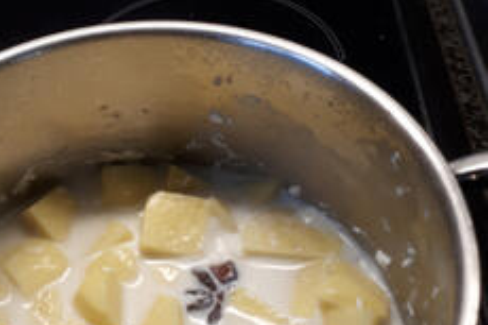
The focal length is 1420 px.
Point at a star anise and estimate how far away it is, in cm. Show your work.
Position in the image: (211, 289)
Opposite edges: (200, 311), (223, 262)
Apparent size = sqrt((223 - 200)^2 + (311 - 262)^2) = 54 px
True size ≈ 2.2 cm
Depth = focal length * true size / apparent size = 1420 * 2.2 / 54 = 57.9 cm
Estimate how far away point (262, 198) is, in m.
0.623
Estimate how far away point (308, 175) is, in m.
0.608
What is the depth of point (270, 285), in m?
0.592
